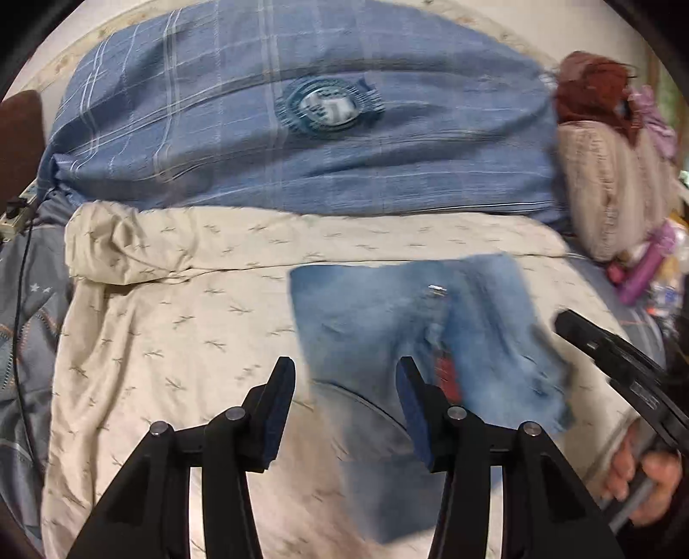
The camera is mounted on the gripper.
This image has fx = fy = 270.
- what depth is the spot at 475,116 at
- The spot at 475,116 sits about 0.354 m away.
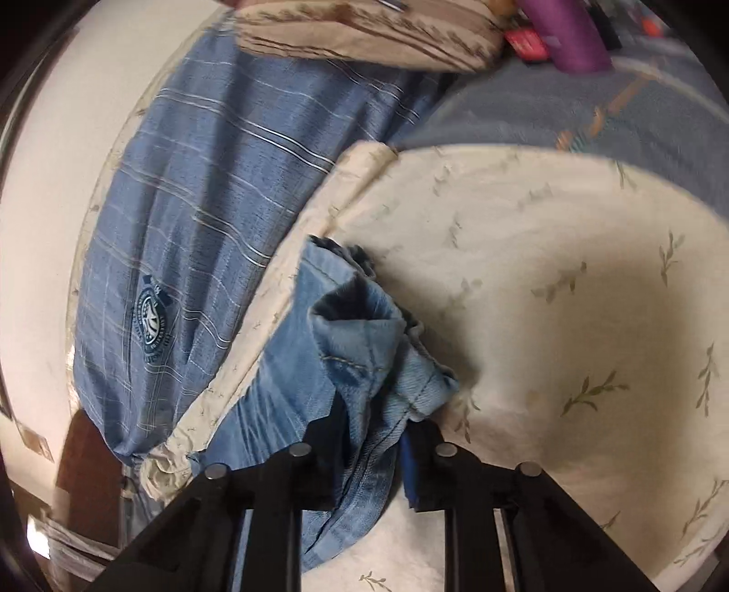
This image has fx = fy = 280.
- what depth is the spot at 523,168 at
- The spot at 523,168 sits about 0.129 m away.
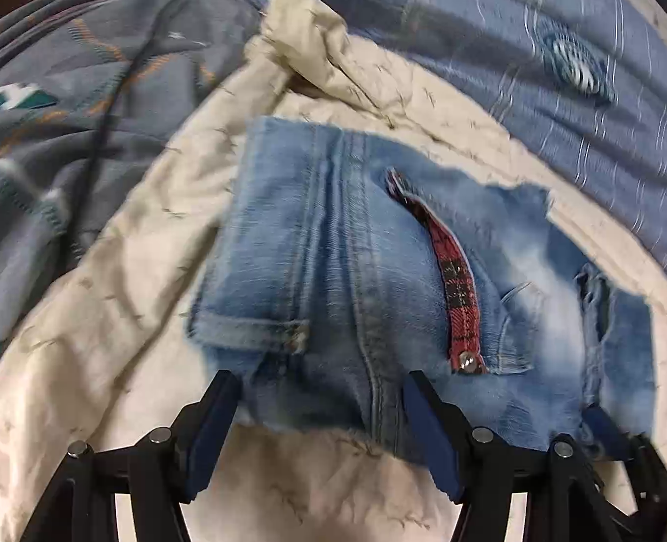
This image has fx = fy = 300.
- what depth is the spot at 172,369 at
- The spot at 172,369 sits about 0.134 m away.
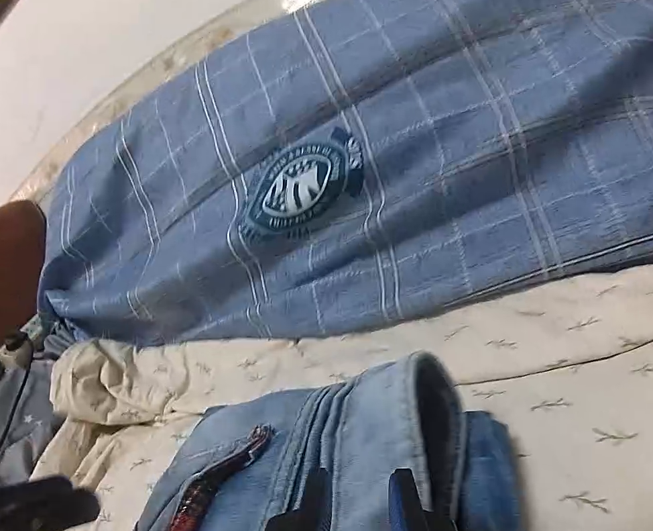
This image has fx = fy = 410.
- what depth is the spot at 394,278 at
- The spot at 394,278 sits about 0.414 m away.
